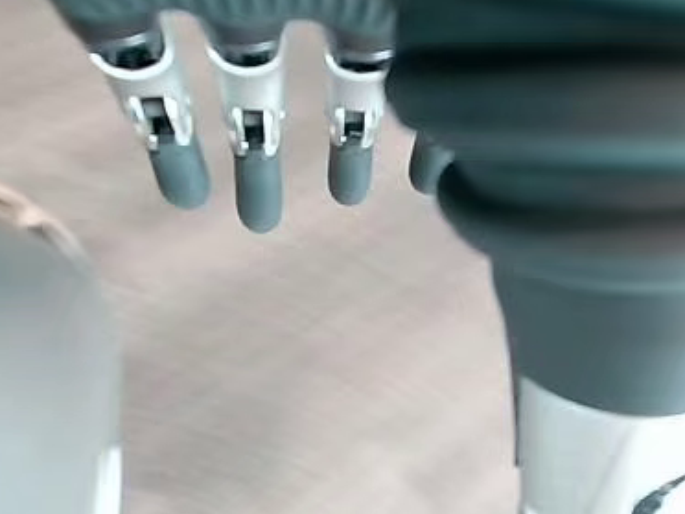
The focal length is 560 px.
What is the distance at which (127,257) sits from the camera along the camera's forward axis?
0.535m

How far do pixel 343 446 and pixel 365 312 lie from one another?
0.145m

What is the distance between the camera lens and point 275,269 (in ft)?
1.895

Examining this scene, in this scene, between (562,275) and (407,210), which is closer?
(562,275)

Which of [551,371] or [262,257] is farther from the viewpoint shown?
[262,257]

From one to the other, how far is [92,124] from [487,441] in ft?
1.736

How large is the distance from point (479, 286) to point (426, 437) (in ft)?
0.614

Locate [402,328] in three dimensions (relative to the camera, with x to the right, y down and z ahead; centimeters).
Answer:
(6.6, 8.0, 61.2)

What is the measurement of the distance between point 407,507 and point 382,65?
525mm

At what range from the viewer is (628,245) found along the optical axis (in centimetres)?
5.2

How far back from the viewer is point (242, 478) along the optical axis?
0.527 metres

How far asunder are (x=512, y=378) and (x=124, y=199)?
20.71 inches

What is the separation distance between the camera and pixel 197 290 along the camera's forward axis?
1.800ft

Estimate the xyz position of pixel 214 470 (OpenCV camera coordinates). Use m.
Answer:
(-0.124, 0.206, 0.521)

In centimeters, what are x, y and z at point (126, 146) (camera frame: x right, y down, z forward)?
(-20.7, -10.4, 55.5)

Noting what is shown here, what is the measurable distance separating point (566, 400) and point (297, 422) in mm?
516

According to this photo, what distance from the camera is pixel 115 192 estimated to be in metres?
0.544

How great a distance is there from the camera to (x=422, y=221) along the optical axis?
643mm

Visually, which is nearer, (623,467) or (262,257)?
(623,467)

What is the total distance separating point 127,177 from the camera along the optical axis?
0.550 metres

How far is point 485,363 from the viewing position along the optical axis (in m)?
0.639
